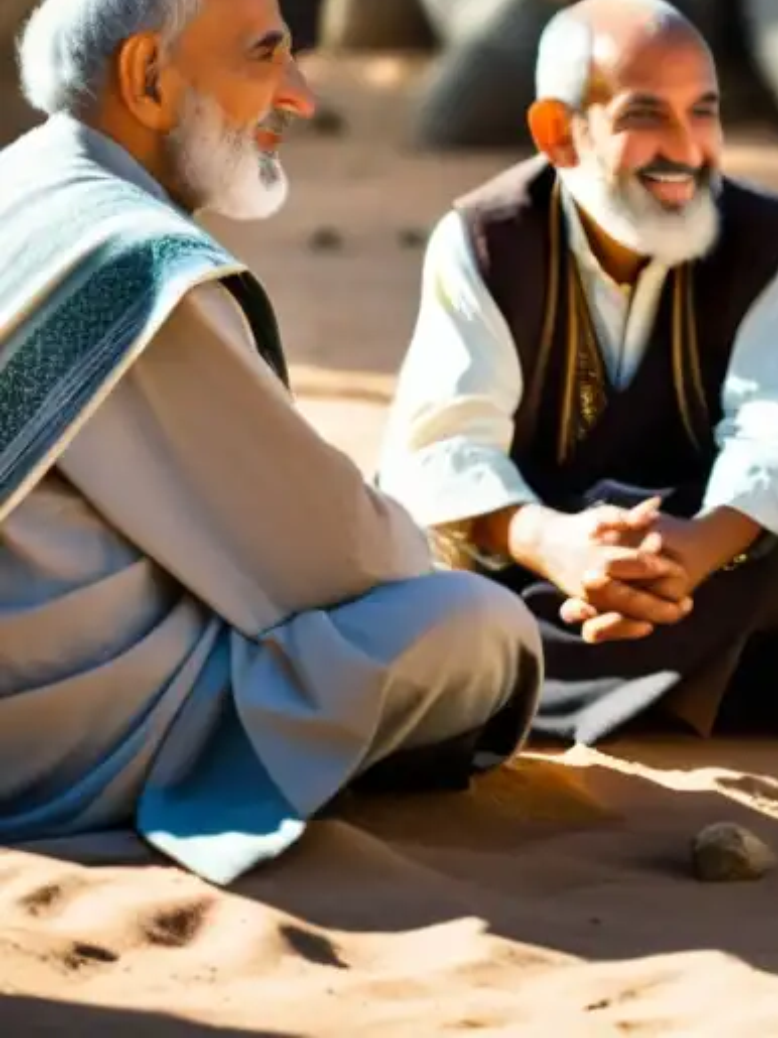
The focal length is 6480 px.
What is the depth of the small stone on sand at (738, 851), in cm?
901.2
